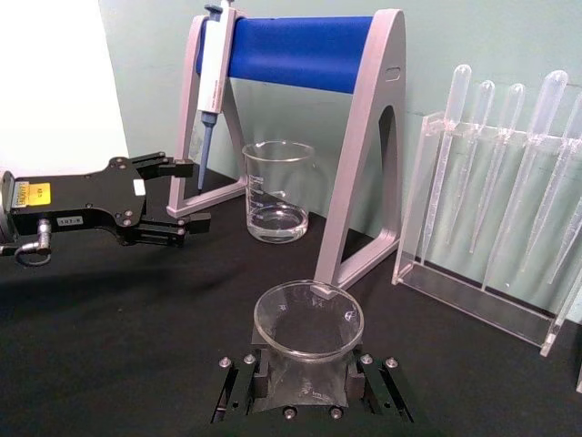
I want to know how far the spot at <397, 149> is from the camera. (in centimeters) About 39 cm.
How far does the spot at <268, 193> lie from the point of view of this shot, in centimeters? About 45 cm.
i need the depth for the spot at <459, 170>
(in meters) About 0.39 m.
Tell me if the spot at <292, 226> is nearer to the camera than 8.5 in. No.
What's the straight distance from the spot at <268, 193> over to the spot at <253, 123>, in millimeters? About 206 mm.
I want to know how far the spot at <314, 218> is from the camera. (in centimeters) About 55 cm.
